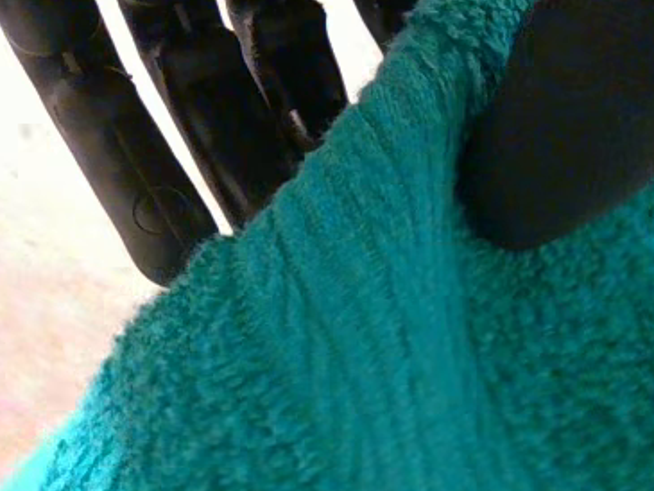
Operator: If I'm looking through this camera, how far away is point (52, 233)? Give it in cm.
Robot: 60.9 centimetres
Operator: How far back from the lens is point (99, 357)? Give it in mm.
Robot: 570 millimetres
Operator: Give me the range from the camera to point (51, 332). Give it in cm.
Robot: 57.9 centimetres
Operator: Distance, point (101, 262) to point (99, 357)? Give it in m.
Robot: 0.082 metres
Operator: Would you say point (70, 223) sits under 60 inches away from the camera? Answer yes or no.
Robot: yes
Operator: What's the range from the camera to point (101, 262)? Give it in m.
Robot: 0.601 metres
